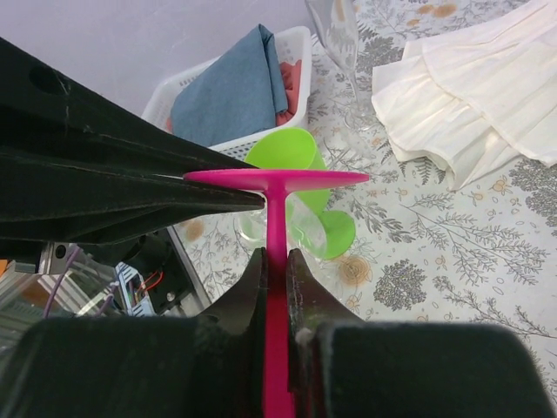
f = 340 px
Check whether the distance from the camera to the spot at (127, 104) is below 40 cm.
no
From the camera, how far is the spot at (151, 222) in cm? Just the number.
15.0
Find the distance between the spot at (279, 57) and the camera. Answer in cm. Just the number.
62.9
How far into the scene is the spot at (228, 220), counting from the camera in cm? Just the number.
56.6
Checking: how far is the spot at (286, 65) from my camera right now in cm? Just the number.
62.2
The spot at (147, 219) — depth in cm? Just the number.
14.9
